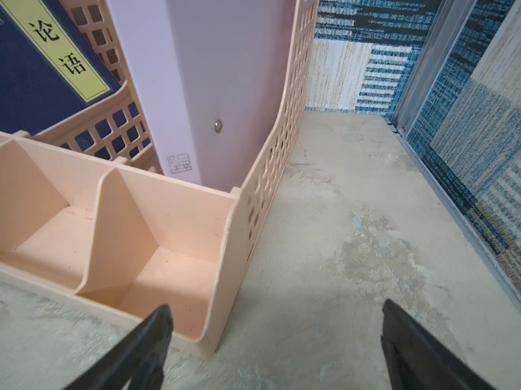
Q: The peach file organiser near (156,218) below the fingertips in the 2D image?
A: no
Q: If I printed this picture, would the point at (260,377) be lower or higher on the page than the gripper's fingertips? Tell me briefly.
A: The point at (260,377) is lower in the picture.
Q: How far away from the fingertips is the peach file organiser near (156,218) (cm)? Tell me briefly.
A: roughly 12.1 cm
